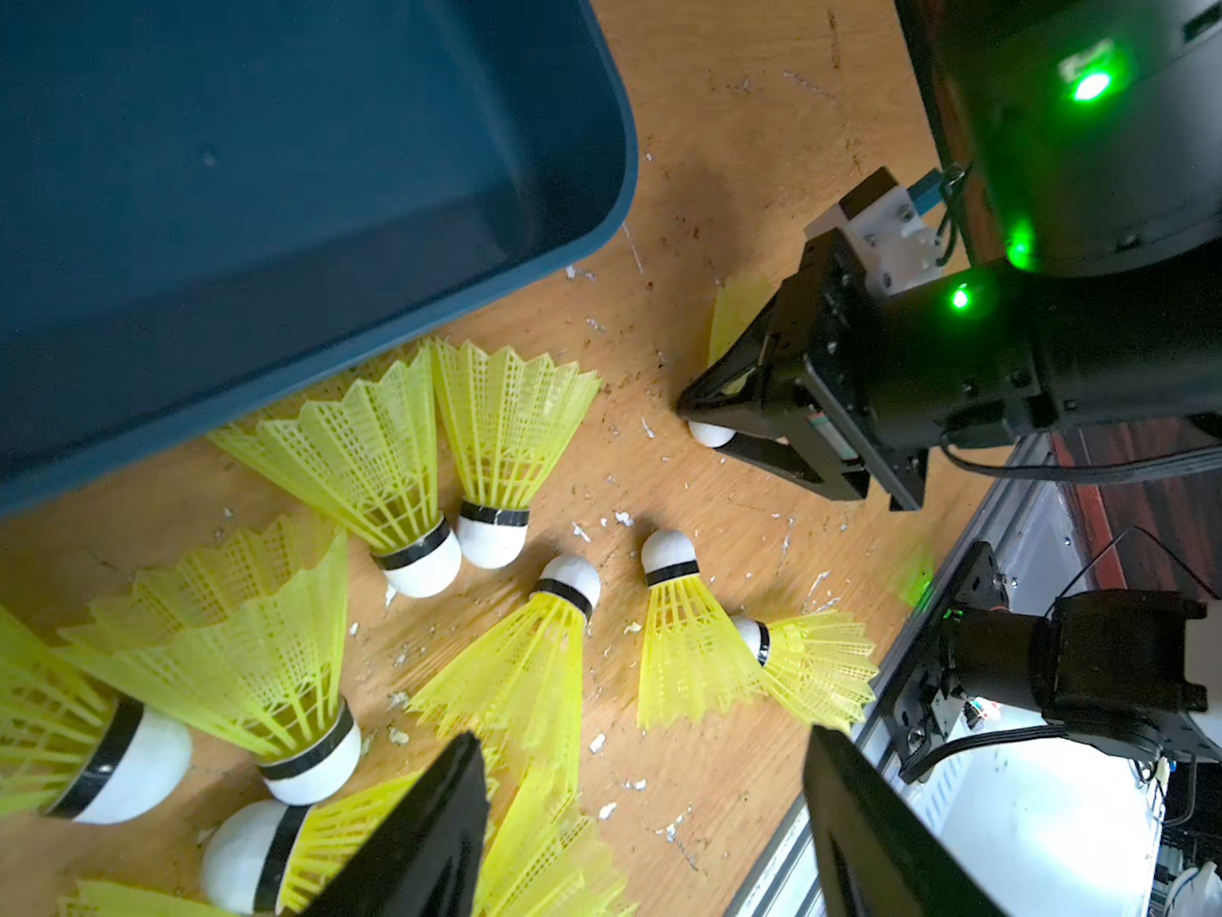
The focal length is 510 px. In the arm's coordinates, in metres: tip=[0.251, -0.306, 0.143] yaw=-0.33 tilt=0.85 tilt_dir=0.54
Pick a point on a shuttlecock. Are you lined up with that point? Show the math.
Shuttlecock: at (72, 730)
Spot straight below the gripper: (433, 643)
Gap right in the picture ≈ -0.092 m
Gap up in the picture ≈ -0.007 m
Picture right, in the arm's axes = (cos(yaw), sin(yaw)) = (cos(-0.33), sin(-0.33)) = (0.946, -0.324)
Picture up, in the arm's axes = (-sin(yaw), cos(yaw)) = (0.324, 0.946)
Move = gap right × picture right + gap up × picture up = -0.092 × (0.946, -0.324) + (-0.007) × (0.324, 0.946) = (-0.089, 0.023) m
Goal = tip + move = (0.251, -0.306) + (-0.089, 0.023) = (0.162, -0.283) m
Length of the move = √((-0.089)² + 0.023²) = 0.092 m
Lined up (within 0.02 m)? 0.092 ≥ 0.02, so no
